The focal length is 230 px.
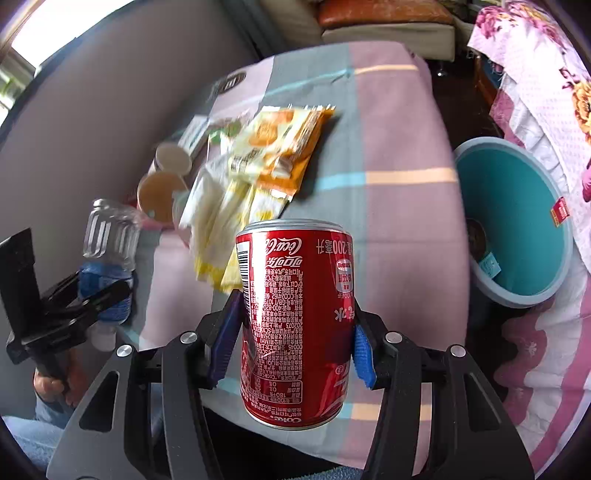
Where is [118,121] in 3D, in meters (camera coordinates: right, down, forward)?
(-0.462, -0.312, 0.410)

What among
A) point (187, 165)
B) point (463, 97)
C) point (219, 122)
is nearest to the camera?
point (187, 165)

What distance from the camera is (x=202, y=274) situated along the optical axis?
0.230 meters

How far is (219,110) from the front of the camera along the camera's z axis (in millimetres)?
384

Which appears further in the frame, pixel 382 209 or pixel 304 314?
pixel 382 209

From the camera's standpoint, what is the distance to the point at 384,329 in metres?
0.084

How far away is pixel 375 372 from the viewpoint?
0.065 metres

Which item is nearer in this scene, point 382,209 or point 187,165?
point 382,209

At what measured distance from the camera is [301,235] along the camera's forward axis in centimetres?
8.6

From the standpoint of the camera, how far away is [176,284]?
26.7 cm

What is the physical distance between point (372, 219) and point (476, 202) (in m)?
0.298

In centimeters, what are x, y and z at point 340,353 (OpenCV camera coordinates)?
(2.0, 4.9, 8.6)

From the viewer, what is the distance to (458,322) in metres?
0.136

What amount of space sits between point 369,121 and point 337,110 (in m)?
0.049

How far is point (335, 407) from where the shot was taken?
0.082 metres

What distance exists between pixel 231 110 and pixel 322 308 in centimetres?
40.6

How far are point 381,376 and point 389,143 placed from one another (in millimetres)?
221

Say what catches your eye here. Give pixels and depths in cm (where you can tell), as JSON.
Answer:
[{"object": "teal bin", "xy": [517, 221]}, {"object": "small red cola can", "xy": [297, 324], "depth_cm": 8.2}, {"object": "striped bedspread", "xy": [399, 147], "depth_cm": 20.4}]
